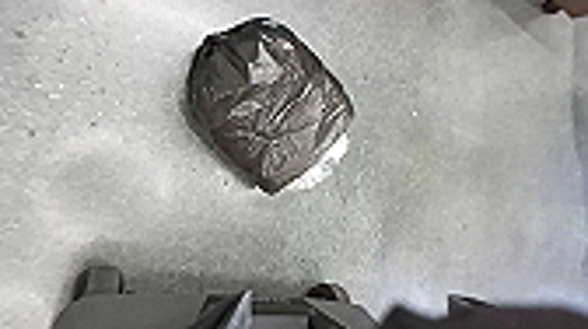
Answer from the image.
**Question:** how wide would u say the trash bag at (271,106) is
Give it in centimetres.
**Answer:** Looks like 36.1 cm.

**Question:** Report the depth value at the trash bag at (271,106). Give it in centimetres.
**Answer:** I'd say 63.9 cm.

